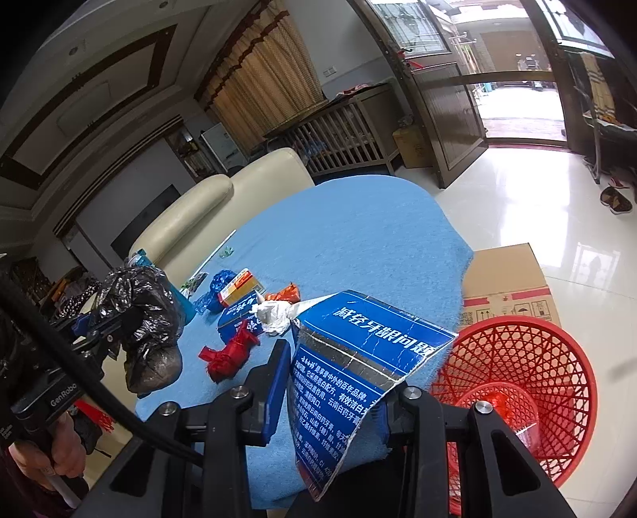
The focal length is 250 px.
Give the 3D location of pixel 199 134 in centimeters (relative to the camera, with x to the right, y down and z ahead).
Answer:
(-247.6, -293.2, 383.2)

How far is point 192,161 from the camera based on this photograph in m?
3.94

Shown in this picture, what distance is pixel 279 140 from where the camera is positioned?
104.21 inches

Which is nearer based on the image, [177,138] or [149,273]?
[149,273]

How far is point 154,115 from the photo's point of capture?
3.02 metres

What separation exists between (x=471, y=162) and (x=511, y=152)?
1.529ft

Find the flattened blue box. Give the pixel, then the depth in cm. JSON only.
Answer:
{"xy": [358, 370], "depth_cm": 8.3}

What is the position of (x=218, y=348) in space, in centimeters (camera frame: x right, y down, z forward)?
(-19.1, 12.5, 41.1)

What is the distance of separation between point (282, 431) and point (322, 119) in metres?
2.40

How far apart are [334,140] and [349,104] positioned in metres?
0.48

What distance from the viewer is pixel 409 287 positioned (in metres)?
0.30

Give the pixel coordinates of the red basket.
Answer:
(529, 359)

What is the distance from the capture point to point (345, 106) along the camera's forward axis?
5.524 feet

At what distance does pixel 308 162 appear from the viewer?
257.1 cm

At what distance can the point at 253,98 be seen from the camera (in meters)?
2.88

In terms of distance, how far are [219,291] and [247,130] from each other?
4.22m

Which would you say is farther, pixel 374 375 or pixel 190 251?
pixel 190 251

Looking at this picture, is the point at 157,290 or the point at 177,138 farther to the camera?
the point at 177,138

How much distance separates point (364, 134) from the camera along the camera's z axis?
73.08 inches
